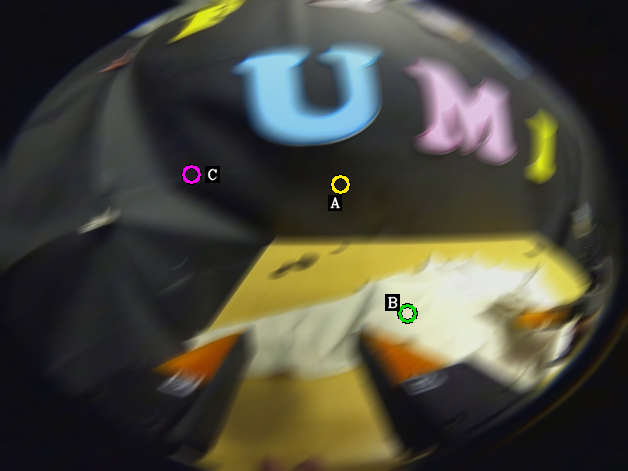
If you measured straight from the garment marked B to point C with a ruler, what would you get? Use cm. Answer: 64.6
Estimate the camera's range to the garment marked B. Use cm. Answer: 30.8
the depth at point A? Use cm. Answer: 53.4
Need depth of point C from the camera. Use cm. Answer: 50.3
